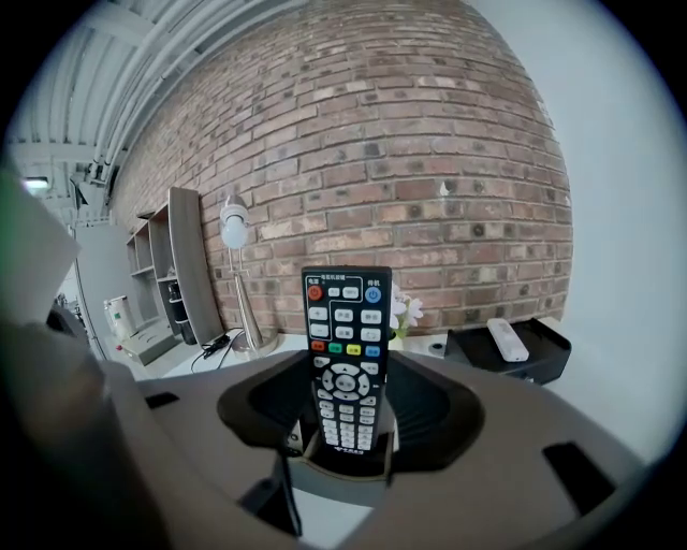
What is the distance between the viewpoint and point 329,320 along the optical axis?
0.301ft

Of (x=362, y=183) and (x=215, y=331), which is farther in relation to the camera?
(x=215, y=331)

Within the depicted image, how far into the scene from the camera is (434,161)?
0.34m

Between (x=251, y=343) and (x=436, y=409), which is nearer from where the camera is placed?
(x=436, y=409)

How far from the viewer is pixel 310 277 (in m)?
0.09

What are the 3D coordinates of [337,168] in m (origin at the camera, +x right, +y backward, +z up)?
(-0.027, -0.392, 0.284)

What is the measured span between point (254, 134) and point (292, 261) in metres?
0.47

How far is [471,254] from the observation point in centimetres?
37.0

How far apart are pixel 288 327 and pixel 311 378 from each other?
1.576ft

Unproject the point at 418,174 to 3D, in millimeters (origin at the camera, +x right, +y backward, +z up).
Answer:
(180, -357, 253)

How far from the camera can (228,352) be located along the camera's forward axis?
1.375 ft

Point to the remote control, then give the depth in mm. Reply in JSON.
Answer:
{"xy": [347, 370], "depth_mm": 94}

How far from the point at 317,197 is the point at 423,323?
0.47m

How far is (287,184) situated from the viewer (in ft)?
1.40

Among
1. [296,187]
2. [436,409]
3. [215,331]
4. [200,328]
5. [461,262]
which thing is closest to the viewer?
[436,409]

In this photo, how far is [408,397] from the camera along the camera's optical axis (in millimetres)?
69

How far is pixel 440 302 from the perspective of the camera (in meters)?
0.41

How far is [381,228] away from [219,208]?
588 mm
